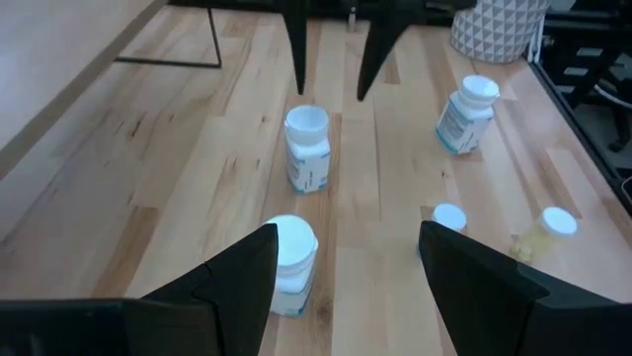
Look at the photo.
Operator: Using top-left origin pixel coordinates, which of the white bottle at (468,112) or the small pale bottle at (551,230) has the minimum vertical coordinate?
Robot: The white bottle.
Operator: If the white bottle at (468,112) were slid straight toward the small white-capped medicine bottle at (297,237), would it move left or right across the image?
Robot: Left.
Operator: Suppose a hand passes sideways just in front of the lens, blocking the white bottle at (468,112) later than the small white-capped medicine bottle at (297,237). From which side, right or left, did it enter?
Robot: Left.
Operator: A hand reaching in from which edge of the photo is more likely to knock the small pale bottle at (551,230), left or right?
Robot: Right.
Operator: If the photo were flipped vertically, which side would the small pale bottle at (551,230) be on, right or left?
Robot: Right.
Operator: If a sonar at the camera pinged, whose echo would come back first, the small white-capped medicine bottle at (297,237) or the white bottle at (468,112)?
Robot: The small white-capped medicine bottle.
